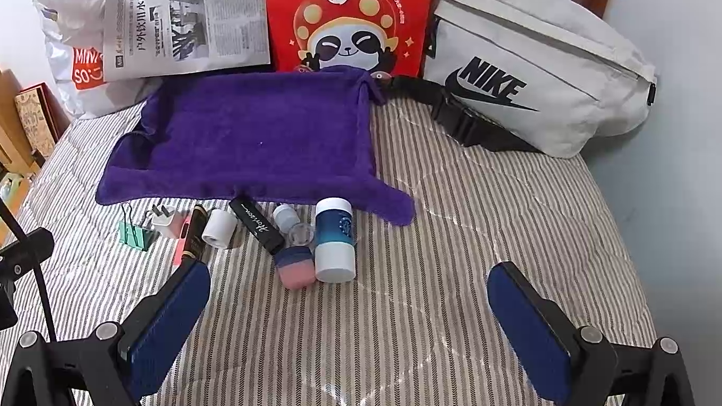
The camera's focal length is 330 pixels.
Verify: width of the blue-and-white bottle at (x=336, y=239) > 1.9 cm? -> Yes.
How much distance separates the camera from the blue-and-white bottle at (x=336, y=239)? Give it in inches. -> Around 11.2 in.
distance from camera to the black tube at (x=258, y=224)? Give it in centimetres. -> Around 31.8 cm.
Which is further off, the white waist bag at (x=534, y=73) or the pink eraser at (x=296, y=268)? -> The white waist bag.
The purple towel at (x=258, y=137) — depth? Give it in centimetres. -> Around 41.7 cm.
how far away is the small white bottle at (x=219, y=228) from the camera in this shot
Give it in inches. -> Around 11.7 in.
